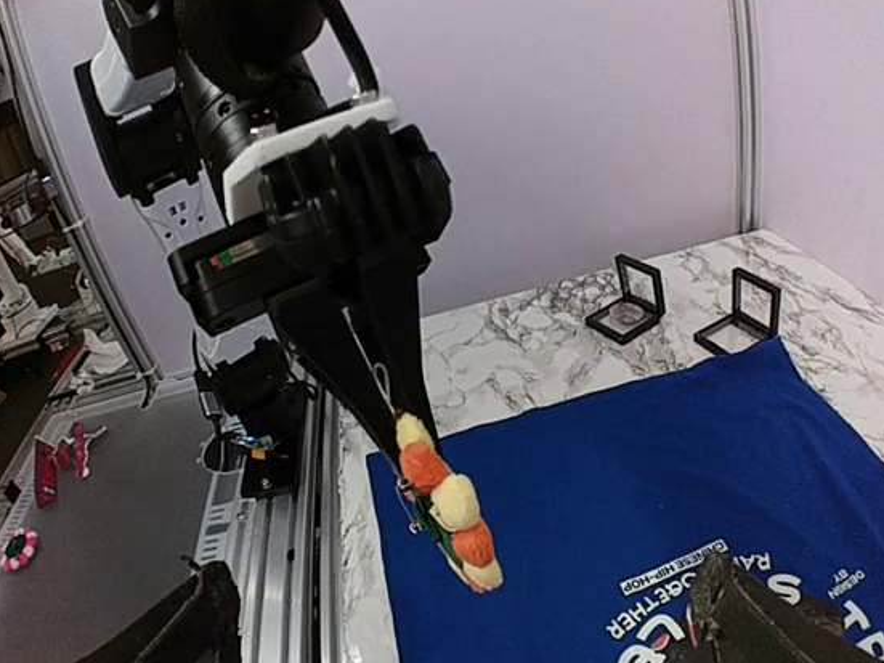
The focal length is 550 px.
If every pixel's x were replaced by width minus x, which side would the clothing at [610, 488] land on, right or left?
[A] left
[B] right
[A]
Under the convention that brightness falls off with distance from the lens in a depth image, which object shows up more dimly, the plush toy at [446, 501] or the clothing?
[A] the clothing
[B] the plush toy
[A]
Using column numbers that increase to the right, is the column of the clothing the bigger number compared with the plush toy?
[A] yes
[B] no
[A]
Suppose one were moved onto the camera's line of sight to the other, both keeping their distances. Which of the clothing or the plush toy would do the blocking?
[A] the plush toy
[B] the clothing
[A]
